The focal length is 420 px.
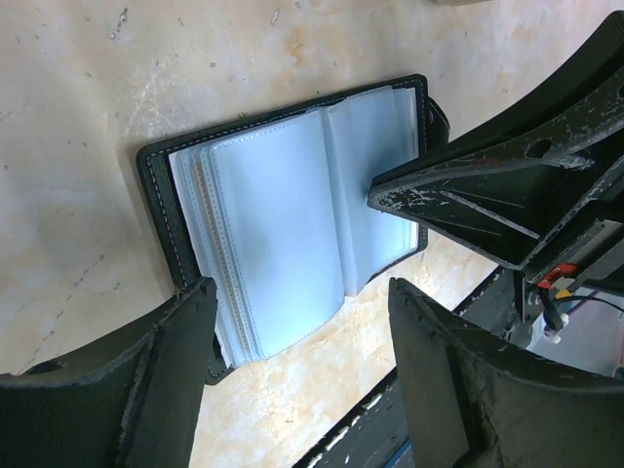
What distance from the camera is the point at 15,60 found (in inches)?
4.54

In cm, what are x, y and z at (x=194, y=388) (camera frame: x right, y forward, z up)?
(-3.4, 11.9, -4.4)

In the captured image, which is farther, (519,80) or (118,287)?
(519,80)

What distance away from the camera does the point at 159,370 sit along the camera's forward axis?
0.294 ft

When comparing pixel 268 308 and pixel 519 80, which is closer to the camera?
pixel 268 308

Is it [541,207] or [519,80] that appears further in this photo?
[519,80]

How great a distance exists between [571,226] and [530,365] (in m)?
0.12

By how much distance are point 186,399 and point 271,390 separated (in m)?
0.11

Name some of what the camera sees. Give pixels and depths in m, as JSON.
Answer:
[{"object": "card holder", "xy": [291, 204], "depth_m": 0.180}]

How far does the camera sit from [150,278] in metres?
0.16

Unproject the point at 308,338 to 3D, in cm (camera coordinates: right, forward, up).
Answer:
(-0.2, 22.1, -5.5)

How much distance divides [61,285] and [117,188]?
0.120 ft

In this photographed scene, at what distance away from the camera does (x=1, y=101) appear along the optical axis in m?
0.12

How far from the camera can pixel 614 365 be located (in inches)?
28.70

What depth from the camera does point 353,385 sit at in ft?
0.84

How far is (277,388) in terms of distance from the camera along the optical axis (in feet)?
0.70

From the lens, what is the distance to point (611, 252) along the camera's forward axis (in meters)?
0.17

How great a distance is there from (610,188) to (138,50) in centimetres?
17.4
